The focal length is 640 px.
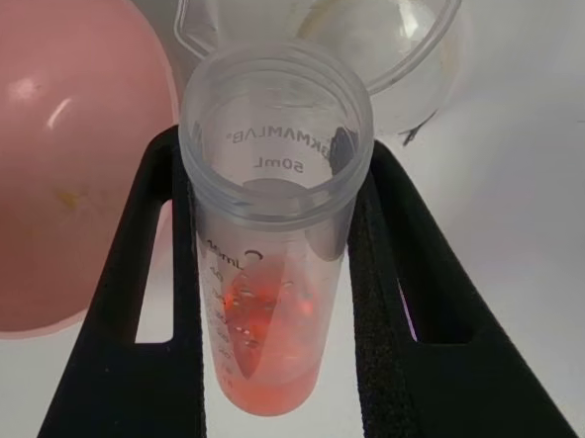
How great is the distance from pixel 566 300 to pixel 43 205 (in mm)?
236

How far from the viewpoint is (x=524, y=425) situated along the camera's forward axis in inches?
2.84

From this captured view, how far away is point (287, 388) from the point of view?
15.7 centimetres

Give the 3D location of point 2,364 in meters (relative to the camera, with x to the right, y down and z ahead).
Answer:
(-0.154, 0.078, 0.328)

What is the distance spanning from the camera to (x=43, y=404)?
32.3cm

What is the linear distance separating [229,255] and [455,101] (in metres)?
0.189

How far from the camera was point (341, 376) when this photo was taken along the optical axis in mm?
287

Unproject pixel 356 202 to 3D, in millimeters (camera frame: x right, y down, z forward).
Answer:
(11, -3, 112)

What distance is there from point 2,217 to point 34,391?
9.5 centimetres

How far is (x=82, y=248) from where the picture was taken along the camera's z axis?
0.299 metres

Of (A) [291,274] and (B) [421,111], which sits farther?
(B) [421,111]

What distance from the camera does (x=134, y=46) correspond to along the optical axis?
258 mm

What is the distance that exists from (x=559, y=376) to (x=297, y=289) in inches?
7.22

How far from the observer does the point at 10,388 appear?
0.327 meters

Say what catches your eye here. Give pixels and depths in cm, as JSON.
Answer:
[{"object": "tube", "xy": [267, 294], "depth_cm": 12.0}]

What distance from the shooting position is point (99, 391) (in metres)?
0.072

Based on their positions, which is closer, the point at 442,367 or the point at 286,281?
the point at 442,367

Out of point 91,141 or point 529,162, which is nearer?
point 529,162
